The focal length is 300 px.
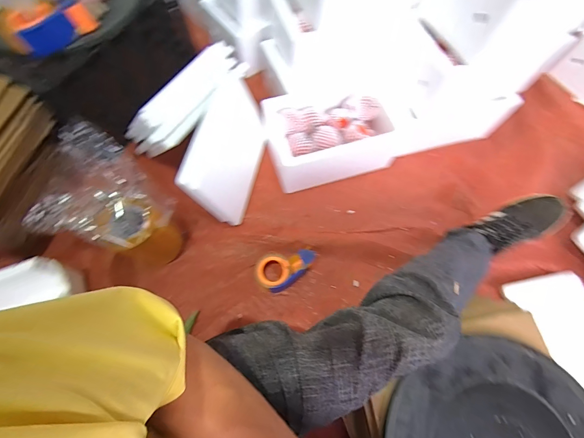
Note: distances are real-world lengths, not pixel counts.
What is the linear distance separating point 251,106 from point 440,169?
0.610 metres

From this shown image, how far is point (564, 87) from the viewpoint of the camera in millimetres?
1064

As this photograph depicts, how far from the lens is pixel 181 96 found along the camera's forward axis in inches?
31.96

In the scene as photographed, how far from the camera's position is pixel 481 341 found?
554mm

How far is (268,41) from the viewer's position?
0.914m

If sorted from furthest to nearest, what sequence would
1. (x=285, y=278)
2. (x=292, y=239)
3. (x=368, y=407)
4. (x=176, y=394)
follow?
(x=292, y=239) > (x=285, y=278) > (x=368, y=407) > (x=176, y=394)

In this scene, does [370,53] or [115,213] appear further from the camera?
[370,53]

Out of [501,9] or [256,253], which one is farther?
[256,253]

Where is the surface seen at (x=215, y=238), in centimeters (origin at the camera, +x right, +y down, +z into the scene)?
(-20.8, 5.3, 81.4)

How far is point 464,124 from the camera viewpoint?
0.907m

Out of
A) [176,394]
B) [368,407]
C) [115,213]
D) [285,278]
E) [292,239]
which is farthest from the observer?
[292,239]

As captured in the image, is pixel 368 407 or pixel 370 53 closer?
pixel 368 407

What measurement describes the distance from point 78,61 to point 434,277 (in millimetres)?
939

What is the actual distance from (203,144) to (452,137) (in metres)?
0.746

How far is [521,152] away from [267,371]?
105.5cm

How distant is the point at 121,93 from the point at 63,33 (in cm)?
17.5

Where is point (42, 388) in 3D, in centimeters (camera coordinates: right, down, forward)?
(-12.7, 8.6, 15.1)

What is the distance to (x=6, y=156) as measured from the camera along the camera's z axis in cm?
70.5

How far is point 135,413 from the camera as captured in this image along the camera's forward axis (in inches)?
7.54

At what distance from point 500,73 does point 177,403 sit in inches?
38.51

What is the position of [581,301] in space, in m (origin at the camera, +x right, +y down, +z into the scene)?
(0.738, 0.211, 0.773)

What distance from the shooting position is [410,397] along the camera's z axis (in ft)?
1.689

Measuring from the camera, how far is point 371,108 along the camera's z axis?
84.9cm
